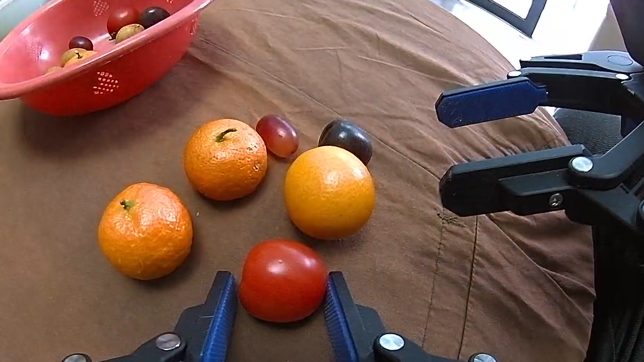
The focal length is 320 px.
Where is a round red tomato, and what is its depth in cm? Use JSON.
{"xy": [282, 281], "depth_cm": 10.5}
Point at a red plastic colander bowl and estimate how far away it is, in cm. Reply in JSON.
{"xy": [104, 37], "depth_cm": 23.7}
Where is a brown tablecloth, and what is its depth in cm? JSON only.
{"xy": [392, 42], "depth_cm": 23.2}
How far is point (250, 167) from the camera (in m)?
0.134
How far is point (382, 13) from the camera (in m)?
0.268
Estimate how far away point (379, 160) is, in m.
0.164
